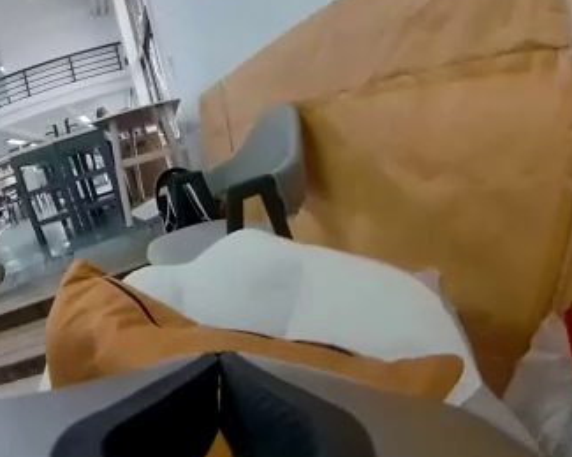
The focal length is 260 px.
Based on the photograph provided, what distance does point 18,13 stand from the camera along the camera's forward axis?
279.9 cm

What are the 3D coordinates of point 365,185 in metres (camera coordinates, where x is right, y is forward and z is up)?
(0.205, 0.689, 0.109)

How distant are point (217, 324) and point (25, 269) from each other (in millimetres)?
1715

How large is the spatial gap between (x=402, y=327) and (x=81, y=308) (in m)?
0.377

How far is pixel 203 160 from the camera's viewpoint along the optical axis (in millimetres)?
1585

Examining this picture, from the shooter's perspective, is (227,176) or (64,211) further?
(64,211)

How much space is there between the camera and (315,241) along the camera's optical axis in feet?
3.077

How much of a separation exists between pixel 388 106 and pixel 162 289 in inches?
23.59

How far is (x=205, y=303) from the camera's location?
40.0cm

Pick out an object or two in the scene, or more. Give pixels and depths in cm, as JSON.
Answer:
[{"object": "pillow", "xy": [125, 324], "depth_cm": 24.5}]

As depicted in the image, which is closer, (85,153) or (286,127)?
(286,127)

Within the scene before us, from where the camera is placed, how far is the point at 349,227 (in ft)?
2.573

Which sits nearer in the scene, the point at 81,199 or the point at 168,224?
the point at 168,224

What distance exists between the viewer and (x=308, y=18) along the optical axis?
0.619 meters

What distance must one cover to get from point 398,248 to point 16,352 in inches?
63.06

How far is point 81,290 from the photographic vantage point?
299mm

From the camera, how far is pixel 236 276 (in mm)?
396

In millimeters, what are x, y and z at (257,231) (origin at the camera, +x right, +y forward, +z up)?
(-45, 430, -4)
